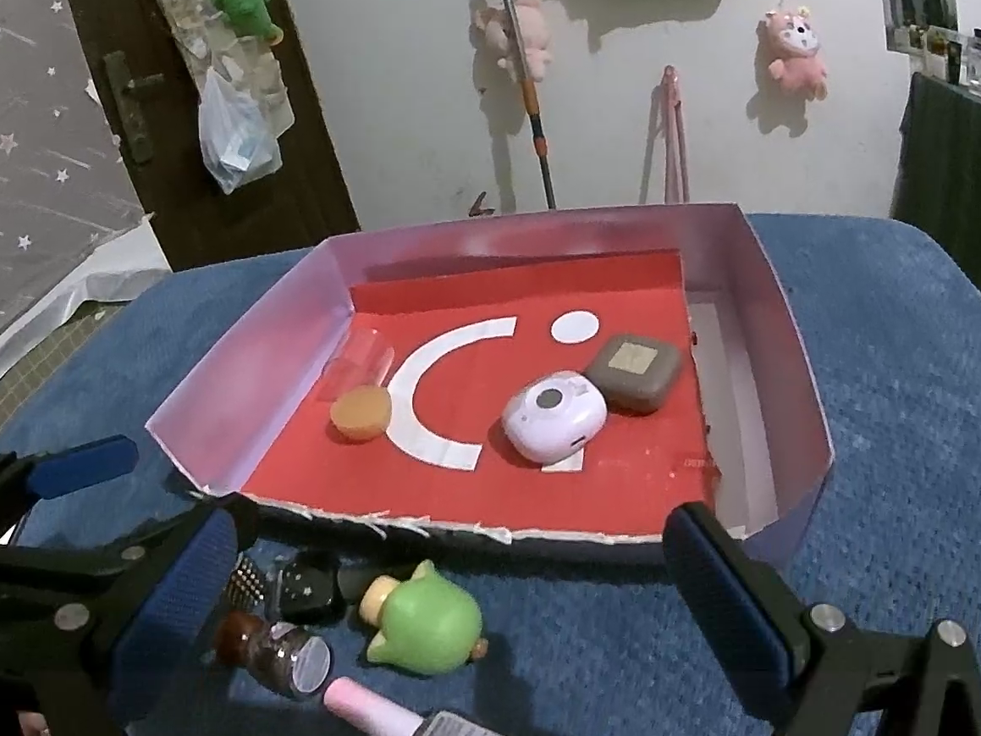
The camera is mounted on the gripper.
Q1. Were this image turned on its side clockwise, would the orange lid be shown above or below the white round gadget?
A1. Above.

Q2. If the aim is to nudge the green toy so it ends up nearer the brown-capped glitter bottle at (277,651), should the gripper contact the green toy on its left or right side from the camera's perspective?
A2. Right.

Q3. If the two were slid sideways, each keeping its distance from the camera, until they overlapped in the picture, which of the orange lid or the brown-capped glitter bottle at (277,651) would be on top?
A3. The brown-capped glitter bottle.

Q4. Which side of the orange lid, left or right from the camera's view, can a gripper come in from sideways with no risk of bumping the white round gadget?
A4. Left.

Q5. For the orange lid and the green toy to be equally far from the camera by moving only the orange lid, should the orange lid go away from the camera or toward the camera?
A5. Toward the camera.

